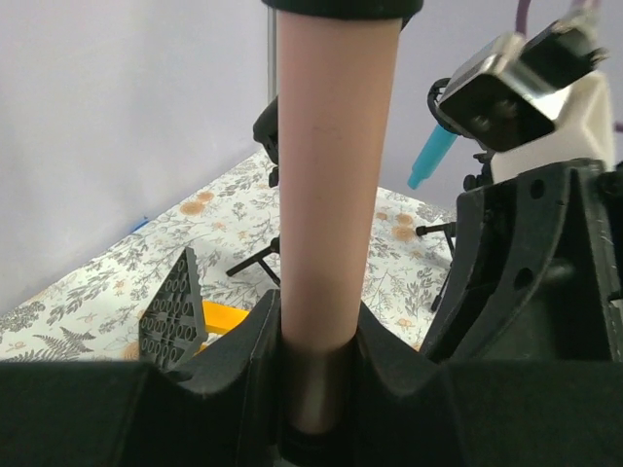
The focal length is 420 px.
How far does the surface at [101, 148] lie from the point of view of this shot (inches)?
22.2in

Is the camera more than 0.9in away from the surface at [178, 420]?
yes

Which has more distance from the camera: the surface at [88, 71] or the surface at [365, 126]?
the surface at [88, 71]

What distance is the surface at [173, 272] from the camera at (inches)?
18.6in

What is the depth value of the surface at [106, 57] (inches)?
20.5in

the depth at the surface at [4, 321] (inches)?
20.0in

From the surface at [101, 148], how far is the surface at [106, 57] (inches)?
4.5in

